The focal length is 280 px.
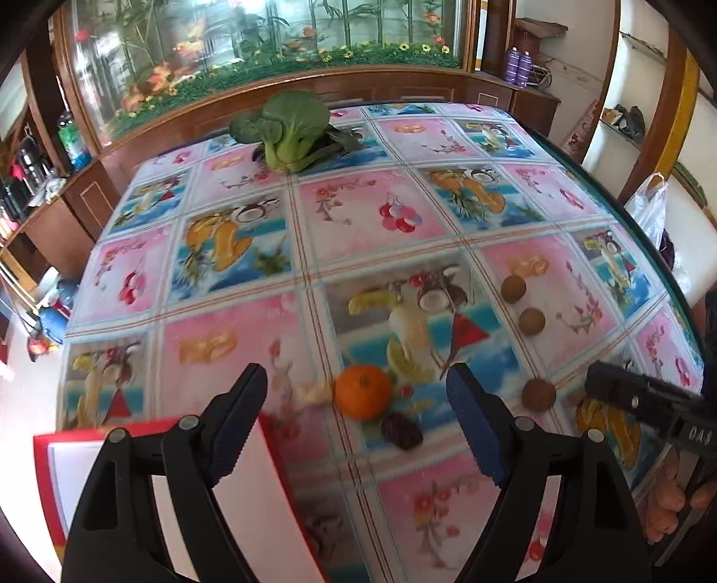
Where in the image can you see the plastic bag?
(650, 215)

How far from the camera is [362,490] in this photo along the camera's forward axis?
132mm

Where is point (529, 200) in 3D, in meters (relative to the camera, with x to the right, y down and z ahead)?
(0.217, -0.119, 0.280)

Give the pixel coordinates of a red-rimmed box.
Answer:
(49,484)

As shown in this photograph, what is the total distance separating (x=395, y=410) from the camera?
0.160m

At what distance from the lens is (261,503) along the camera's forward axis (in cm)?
12.2

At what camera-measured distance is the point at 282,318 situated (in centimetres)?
19.8

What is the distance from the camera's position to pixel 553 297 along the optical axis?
0.201 meters

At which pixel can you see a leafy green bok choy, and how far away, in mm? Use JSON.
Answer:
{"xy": [291, 130], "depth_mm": 267}

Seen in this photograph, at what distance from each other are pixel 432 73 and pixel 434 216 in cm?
115.0

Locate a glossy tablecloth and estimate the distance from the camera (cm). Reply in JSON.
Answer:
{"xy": [368, 224], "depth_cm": 25.1}

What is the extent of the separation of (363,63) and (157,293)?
3.909 ft

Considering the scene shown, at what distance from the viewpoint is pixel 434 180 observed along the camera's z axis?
0.294 m

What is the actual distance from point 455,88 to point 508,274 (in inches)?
50.39

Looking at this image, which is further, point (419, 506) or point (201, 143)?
point (201, 143)

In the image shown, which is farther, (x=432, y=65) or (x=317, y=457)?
(x=432, y=65)

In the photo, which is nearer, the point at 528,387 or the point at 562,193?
the point at 528,387

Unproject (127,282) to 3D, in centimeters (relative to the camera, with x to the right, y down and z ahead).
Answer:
(-24.6, -1.4, 22.2)

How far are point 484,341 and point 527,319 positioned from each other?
0.037m

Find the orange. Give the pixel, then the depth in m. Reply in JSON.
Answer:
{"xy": [363, 391], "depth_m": 0.140}

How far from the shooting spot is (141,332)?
19.1 centimetres

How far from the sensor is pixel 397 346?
0.184 m

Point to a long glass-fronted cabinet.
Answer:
(269, 40)
